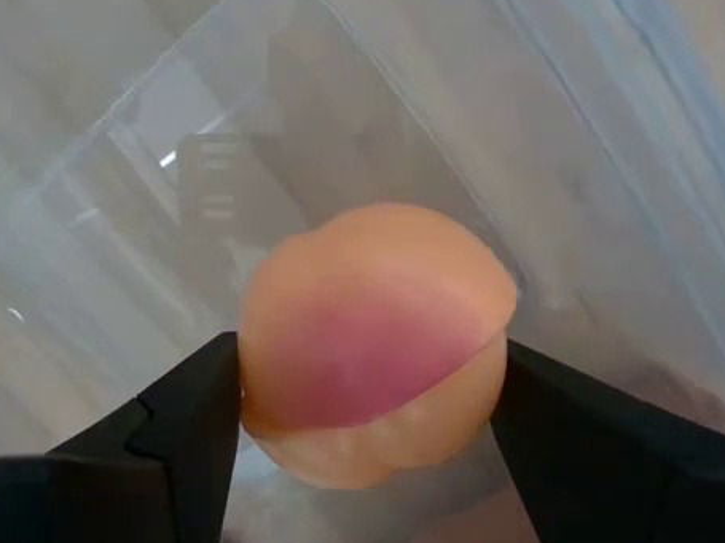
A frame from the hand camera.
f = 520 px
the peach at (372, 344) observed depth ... 0.091 metres.
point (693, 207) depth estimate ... 0.153 metres.
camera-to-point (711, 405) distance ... 0.179 metres.
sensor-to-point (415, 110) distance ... 0.139 metres.
